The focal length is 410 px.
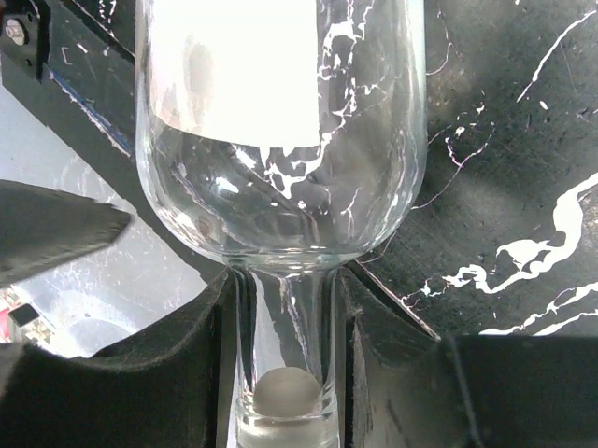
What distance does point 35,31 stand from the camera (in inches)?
12.82

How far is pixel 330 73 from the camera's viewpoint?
110mm

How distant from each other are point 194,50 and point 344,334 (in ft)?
0.286

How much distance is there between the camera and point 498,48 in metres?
0.171

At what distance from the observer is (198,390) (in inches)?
3.15

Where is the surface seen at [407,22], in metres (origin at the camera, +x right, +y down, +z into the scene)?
(0.034, -0.063, 0.127)

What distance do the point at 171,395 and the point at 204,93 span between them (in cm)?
7.9

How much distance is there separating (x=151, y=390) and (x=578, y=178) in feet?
0.631

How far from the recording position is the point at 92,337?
0.552m

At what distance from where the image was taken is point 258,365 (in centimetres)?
13.0

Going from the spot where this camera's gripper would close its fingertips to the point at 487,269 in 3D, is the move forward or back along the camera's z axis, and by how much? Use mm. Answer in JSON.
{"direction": "forward", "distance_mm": 66}

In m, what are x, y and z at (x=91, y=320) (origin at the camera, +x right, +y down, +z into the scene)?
(-0.272, 0.127, 0.534)

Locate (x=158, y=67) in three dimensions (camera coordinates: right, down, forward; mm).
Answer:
(-41, -45, 118)

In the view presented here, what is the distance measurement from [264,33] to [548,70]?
0.418 ft

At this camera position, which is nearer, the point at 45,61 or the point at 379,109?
the point at 379,109

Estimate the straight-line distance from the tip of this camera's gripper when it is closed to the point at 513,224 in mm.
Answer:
123

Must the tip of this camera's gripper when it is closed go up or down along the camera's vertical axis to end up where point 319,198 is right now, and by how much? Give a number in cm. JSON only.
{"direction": "up", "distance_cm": 2.6}

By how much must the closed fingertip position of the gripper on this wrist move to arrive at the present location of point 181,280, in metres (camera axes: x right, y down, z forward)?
(-0.104, 0.033, 0.225)

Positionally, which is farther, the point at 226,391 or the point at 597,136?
the point at 597,136

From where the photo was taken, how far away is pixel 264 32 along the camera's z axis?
0.107 metres

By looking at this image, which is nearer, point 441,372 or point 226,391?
point 441,372

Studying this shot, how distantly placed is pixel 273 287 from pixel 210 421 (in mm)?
44

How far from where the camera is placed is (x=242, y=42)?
0.353 feet

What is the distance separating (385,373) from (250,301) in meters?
0.076

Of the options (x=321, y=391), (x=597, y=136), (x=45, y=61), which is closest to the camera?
(x=321, y=391)

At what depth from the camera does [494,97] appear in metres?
0.180

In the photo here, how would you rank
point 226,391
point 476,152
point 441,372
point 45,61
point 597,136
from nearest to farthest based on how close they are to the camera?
1. point 441,372
2. point 226,391
3. point 597,136
4. point 476,152
5. point 45,61
